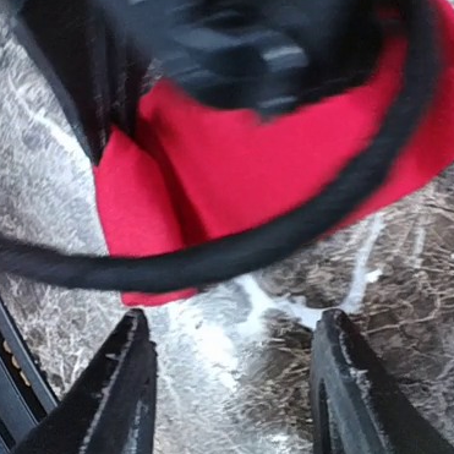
how far is the hand from the red fabric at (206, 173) at the finger tips
1. 2 inches
2. 3 inches
2.
